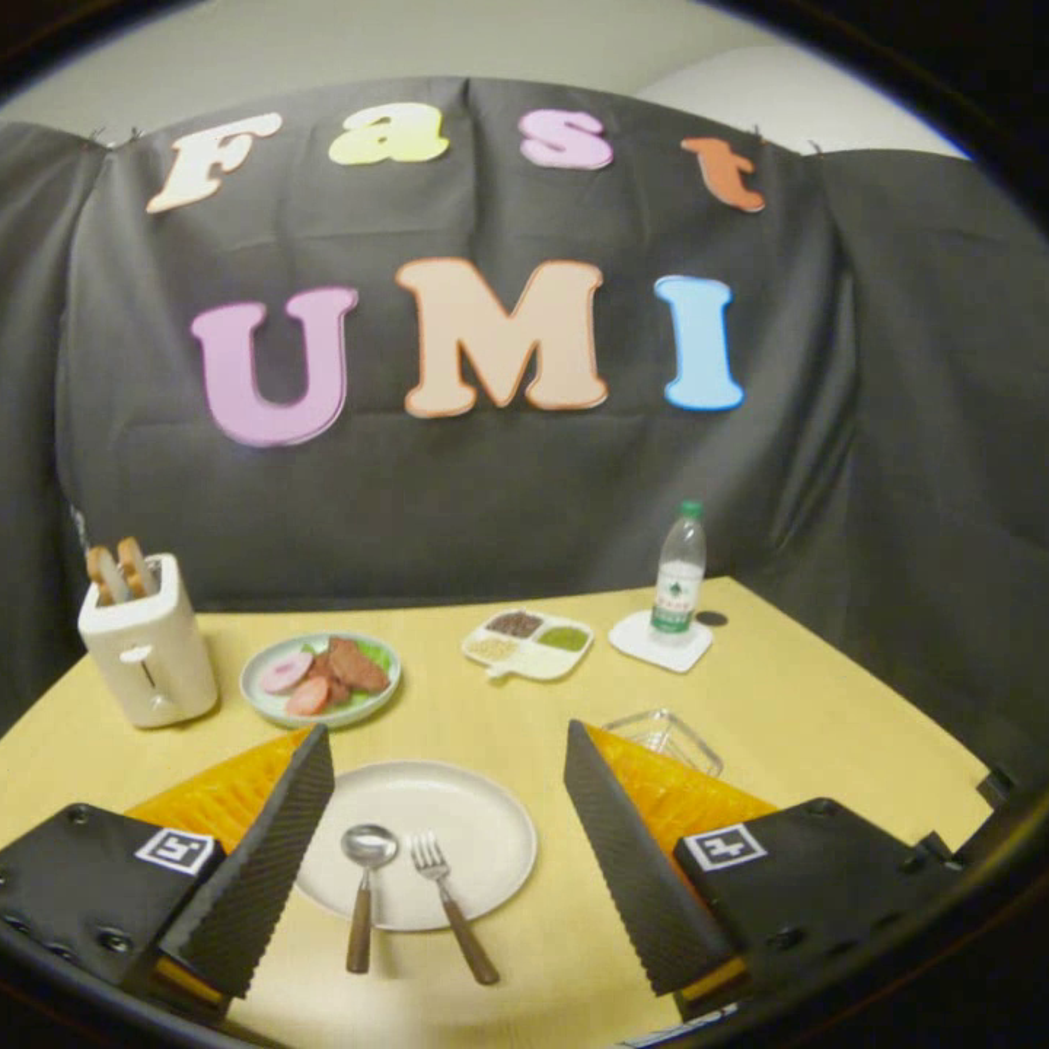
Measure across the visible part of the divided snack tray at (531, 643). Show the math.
Actual size: about 18.0 cm
Edges: (464, 639), (589, 647)
Size in the image = sqrt((589 - 464)^2 + (647 - 639)^2) = 125 px
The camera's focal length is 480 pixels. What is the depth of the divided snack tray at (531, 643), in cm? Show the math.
Depth = focal length * actual size / size in the image = 480 * 18.0 / 125 = 69.1 cm
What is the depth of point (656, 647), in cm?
62.4
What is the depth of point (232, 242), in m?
0.613
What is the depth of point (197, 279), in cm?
63.0
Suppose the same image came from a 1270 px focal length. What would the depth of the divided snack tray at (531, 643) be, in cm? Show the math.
Depth = focal length * actual size / size in the image = 1270 * 18.0 / 125 = 182.9 cm
